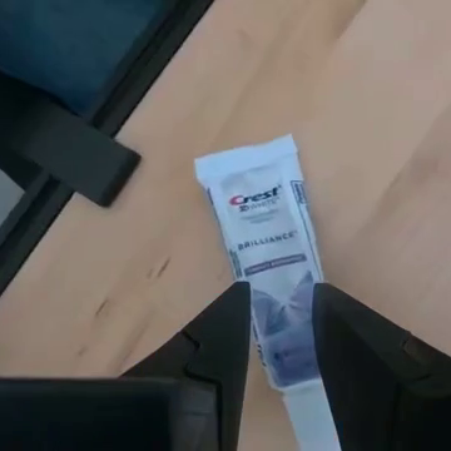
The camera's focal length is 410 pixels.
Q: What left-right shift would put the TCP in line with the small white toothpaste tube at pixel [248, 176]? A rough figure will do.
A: 1 cm left
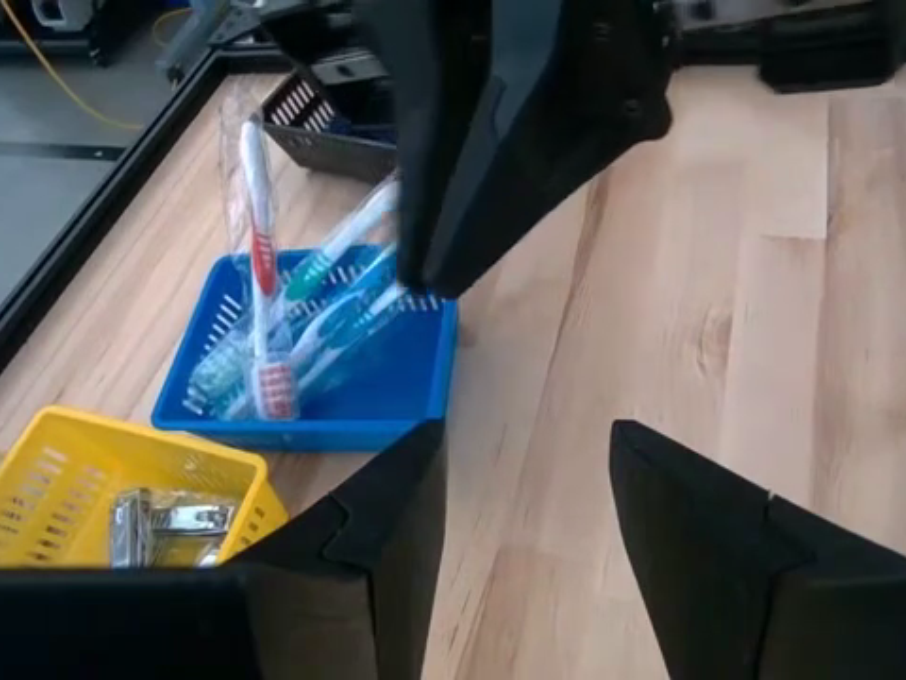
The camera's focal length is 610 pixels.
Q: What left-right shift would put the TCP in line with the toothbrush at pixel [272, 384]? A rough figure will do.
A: 12 cm left
